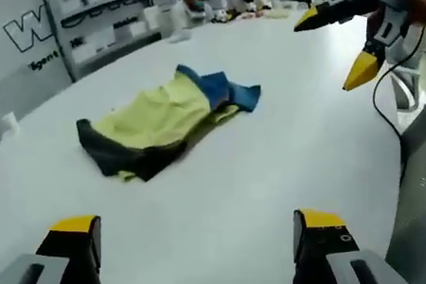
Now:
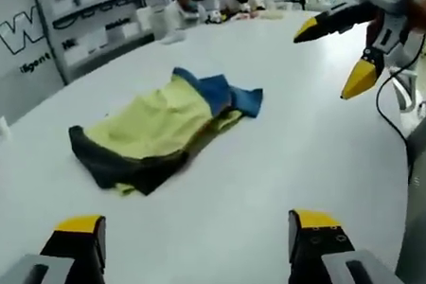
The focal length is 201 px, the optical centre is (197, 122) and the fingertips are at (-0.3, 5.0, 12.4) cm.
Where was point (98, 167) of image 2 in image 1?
[103, 156]
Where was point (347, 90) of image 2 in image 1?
[349, 82]
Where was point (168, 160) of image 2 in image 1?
[168, 149]
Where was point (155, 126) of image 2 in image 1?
[158, 119]
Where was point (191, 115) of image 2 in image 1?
[191, 110]
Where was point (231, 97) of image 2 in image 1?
[229, 92]
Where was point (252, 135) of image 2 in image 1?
[250, 129]
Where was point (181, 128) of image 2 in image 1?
[181, 120]
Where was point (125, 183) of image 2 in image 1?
[127, 170]
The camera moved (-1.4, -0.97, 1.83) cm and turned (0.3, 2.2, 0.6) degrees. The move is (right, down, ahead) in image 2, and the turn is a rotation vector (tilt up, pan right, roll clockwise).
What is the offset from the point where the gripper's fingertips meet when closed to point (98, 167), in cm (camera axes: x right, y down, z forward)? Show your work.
Same point in image 1: (103, 156)
Lens distortion: too large to triangulate
Depth ≈ 27.5 cm
Right of the camera ≈ -15.0 cm
Down from the camera ≈ 6.8 cm
Offset = (right, down, depth) - fingertips = (-15.0, 6.8, 27.5) - (-0.3, 5.0, 12.4) = (-14.7, 1.8, 15.1) cm
Would the fingertips close on that exact spot? no
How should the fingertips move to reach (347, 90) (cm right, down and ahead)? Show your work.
Same point in image 1: (349, 82)
Lens distortion: too large to triangulate
Depth ≈ 15.4 cm
Right of the camera ≈ 14.7 cm
Down from the camera ≈ -3.1 cm
Offset = (right, down, depth) - fingertips = (14.7, -3.1, 15.4) - (-0.3, 5.0, 12.4) = (15.0, -8.1, 3.0) cm
Would the fingertips close on that exact spot? no
